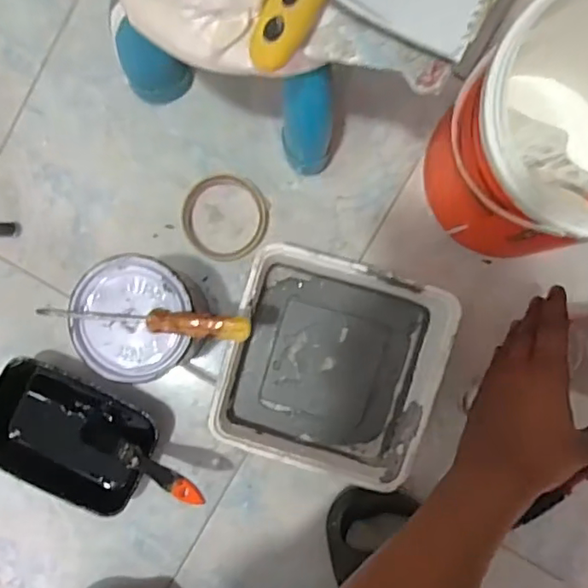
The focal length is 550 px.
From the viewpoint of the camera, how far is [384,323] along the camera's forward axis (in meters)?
0.600

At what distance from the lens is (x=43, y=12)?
0.593 meters

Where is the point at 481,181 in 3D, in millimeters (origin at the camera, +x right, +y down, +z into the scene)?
(147, -87, 483)

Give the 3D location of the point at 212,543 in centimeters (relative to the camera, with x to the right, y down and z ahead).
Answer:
(-9.0, 27.8, 58.3)

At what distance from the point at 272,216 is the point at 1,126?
0.304 metres

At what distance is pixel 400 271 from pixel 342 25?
27.9cm

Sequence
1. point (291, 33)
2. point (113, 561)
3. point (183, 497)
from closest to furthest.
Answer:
point (291, 33) → point (183, 497) → point (113, 561)

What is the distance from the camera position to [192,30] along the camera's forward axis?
1.298 feet

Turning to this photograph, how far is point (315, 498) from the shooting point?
1.913 feet

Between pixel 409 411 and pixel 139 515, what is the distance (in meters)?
0.310

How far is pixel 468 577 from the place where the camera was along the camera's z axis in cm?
36.0

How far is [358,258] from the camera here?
606 mm

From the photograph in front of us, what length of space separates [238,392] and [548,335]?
11.59 inches

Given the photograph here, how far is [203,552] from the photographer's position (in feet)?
1.905

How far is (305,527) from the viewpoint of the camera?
0.588 metres

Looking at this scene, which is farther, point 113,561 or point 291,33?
point 113,561

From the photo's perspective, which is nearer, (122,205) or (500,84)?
(500,84)

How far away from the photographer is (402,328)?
60.1 cm

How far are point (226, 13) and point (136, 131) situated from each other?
237 mm

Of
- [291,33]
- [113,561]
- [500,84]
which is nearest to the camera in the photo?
[291,33]

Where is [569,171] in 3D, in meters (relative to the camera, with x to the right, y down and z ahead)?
(0.224, -0.097, 0.507)

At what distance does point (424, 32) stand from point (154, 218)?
1.067ft

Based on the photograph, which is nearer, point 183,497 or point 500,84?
point 500,84
